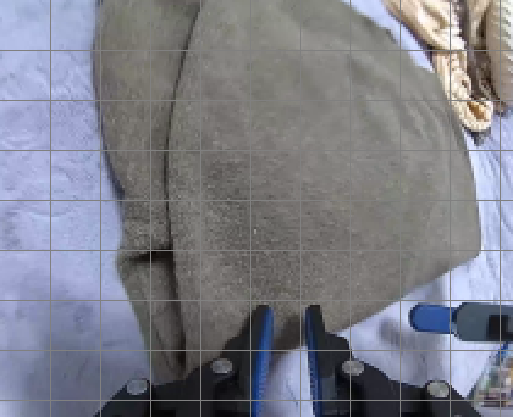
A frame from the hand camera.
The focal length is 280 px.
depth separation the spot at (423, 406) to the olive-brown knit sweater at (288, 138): 105 mm
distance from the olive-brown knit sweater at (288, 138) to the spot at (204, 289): 94 mm
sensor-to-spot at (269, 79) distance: 153 mm
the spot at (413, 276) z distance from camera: 198 mm
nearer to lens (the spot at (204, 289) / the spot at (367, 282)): The spot at (204, 289)
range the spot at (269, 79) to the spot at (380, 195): 112 mm
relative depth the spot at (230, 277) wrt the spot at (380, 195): -64 mm
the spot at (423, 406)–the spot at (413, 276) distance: 172 mm
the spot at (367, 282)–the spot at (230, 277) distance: 98 mm
